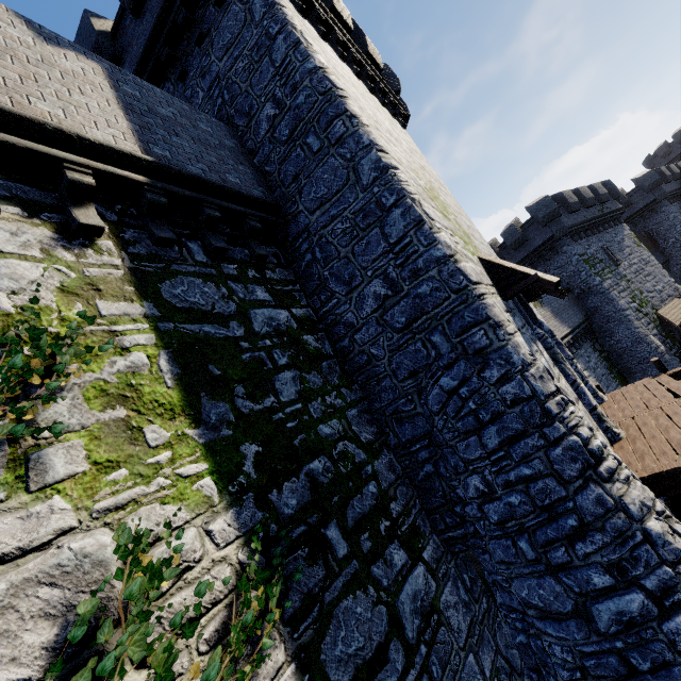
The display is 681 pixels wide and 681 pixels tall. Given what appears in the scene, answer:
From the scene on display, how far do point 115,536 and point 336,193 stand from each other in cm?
648

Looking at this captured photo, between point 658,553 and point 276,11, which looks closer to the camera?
point 658,553

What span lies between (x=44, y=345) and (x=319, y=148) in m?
6.06

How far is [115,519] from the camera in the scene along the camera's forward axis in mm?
3094

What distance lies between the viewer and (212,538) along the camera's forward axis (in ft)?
11.7

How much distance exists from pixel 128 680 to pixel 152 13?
13.4 m

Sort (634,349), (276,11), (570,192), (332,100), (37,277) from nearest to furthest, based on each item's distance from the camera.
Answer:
(37,277)
(332,100)
(276,11)
(634,349)
(570,192)

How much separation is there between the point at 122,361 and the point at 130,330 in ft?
1.49

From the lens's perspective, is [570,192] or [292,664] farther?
[570,192]

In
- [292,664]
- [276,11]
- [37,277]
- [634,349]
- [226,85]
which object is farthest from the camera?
[634,349]

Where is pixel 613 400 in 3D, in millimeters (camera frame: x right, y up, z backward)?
(8247, -1817, -10289)

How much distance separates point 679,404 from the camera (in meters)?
7.27

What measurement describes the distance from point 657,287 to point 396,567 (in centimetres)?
3327

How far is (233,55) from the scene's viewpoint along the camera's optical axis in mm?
8219

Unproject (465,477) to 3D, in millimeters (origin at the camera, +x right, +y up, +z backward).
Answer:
(2141, -2342, -5832)

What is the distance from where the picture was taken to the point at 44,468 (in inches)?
116

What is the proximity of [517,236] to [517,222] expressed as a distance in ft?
4.10

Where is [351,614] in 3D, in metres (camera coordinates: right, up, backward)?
(0.14, -3.41, -4.24)

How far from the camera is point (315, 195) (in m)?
7.26

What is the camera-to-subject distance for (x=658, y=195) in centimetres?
3450

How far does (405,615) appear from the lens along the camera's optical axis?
4.82m

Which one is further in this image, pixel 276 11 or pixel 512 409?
pixel 276 11

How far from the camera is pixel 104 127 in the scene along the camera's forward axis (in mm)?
5051
